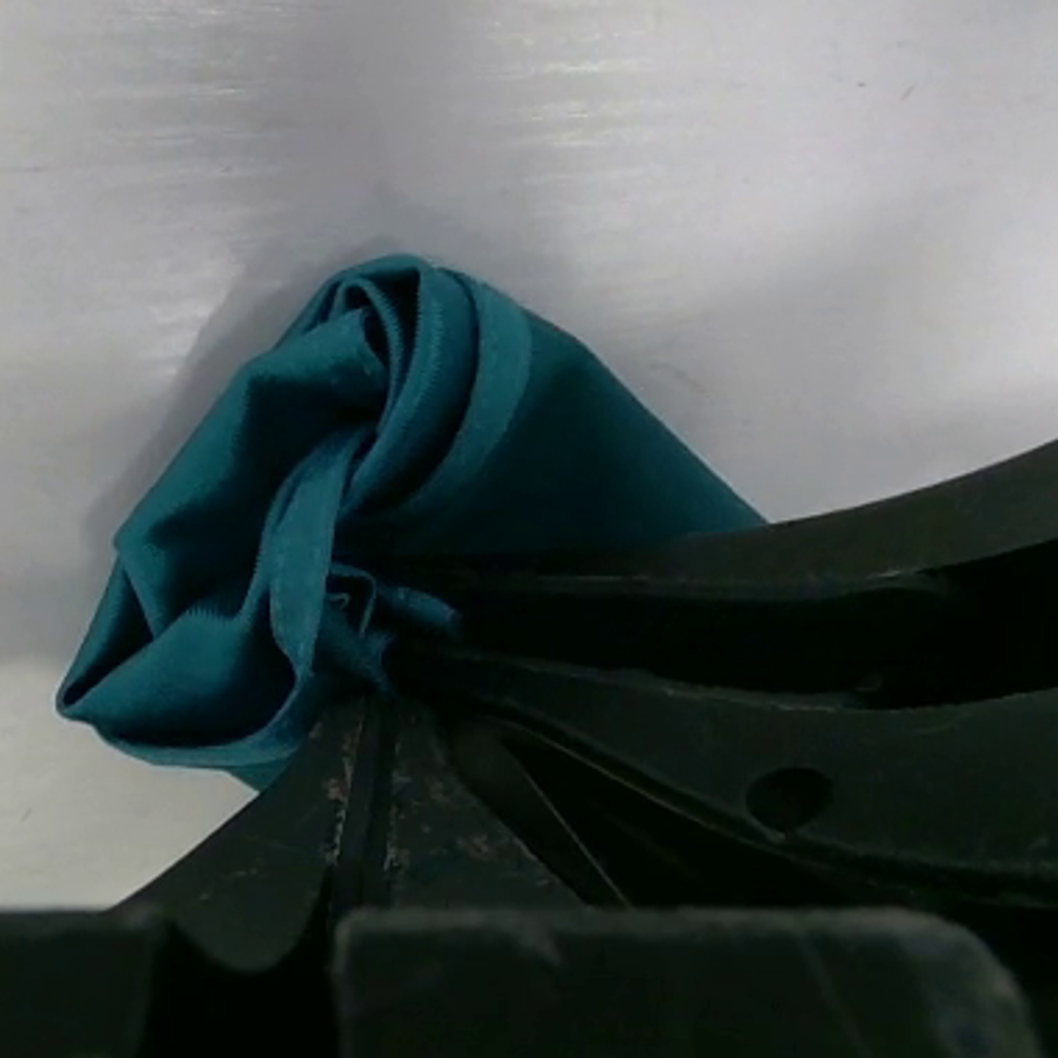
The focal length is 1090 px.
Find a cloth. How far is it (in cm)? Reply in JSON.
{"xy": [424, 421], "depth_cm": 14.4}
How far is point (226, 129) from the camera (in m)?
0.134
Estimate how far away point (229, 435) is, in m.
0.148
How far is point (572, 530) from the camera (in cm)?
17.3
